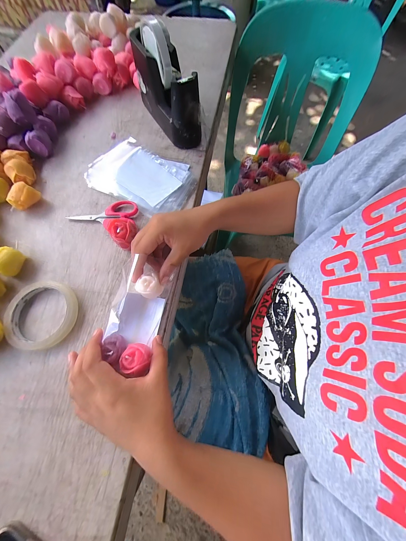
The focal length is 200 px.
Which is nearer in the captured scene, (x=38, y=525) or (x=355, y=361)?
(x=355, y=361)

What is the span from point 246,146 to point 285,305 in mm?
1459

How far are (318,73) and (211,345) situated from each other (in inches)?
56.86

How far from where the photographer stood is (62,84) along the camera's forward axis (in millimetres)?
404

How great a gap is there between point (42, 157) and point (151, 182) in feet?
0.732

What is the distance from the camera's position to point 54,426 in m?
0.243

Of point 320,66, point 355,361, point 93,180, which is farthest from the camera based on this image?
point 320,66

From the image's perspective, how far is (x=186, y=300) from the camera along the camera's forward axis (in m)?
0.483

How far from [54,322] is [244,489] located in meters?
0.308

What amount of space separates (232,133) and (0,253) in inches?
31.94

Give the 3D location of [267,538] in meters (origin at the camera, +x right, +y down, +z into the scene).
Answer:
(0.067, 0.276, 0.208)

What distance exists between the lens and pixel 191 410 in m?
0.308

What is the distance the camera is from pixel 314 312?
237 mm

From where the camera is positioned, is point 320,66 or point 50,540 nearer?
point 50,540

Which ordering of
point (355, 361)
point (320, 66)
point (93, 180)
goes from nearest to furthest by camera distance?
point (355, 361)
point (93, 180)
point (320, 66)

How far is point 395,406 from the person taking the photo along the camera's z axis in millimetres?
148

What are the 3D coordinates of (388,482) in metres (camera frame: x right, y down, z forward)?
(0.131, 0.149, 0.142)

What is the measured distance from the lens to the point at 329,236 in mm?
245

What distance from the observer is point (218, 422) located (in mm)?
315

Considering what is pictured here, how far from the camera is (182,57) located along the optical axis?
47.4cm

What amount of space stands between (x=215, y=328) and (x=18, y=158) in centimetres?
48.5

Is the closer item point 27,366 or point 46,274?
point 27,366

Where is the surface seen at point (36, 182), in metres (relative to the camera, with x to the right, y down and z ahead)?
(-0.301, -0.159, 0.366)
